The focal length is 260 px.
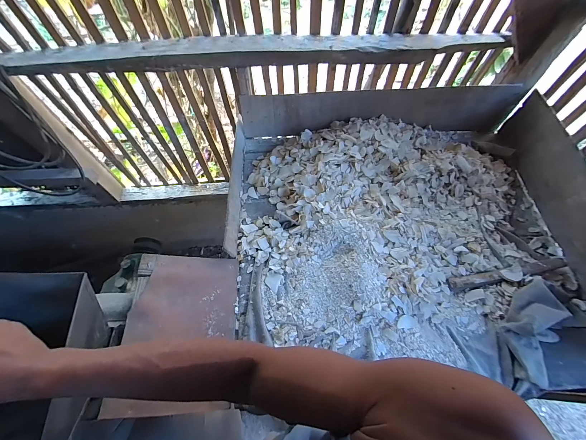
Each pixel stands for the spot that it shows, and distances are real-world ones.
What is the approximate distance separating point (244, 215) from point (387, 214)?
39.7 centimetres

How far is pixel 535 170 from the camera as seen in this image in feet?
2.318

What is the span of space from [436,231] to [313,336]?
0.414 meters

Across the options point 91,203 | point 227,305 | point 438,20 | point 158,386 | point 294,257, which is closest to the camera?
point 158,386

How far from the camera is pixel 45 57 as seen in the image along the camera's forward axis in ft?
2.208

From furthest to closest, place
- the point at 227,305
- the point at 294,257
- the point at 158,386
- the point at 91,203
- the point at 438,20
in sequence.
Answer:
1. the point at 91,203
2. the point at 438,20
3. the point at 294,257
4. the point at 227,305
5. the point at 158,386

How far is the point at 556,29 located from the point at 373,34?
427 millimetres

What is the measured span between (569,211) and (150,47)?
111.7cm

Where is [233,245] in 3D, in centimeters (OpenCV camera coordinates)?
(-15.3, 6.6, 66.1)

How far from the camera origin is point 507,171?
764 mm

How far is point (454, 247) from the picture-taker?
25.24 inches

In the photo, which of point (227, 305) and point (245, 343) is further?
point (227, 305)

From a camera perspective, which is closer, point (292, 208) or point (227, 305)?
point (227, 305)

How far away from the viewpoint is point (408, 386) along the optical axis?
20.7 centimetres

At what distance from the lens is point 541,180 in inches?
27.16

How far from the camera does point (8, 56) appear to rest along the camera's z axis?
67.9 cm

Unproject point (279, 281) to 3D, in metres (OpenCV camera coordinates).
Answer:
(-0.032, 0.148, 0.619)

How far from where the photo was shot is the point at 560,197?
0.619 metres

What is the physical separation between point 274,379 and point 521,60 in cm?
99.7

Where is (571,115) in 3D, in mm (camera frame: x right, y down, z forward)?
(719, -269, 662)

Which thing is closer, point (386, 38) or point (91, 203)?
point (386, 38)

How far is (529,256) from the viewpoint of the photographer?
0.619 m

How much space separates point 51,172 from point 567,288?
159.5 centimetres
